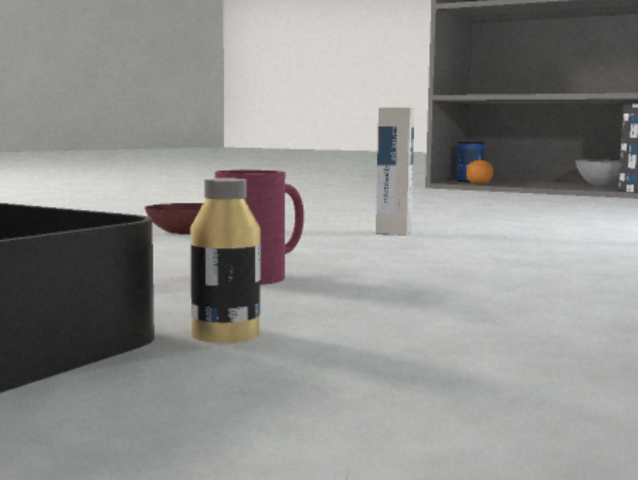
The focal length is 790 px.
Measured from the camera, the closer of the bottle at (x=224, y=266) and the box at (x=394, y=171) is the bottle.
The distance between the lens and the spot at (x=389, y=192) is 1.154 m.
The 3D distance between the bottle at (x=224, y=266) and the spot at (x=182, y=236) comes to 0.576 m.
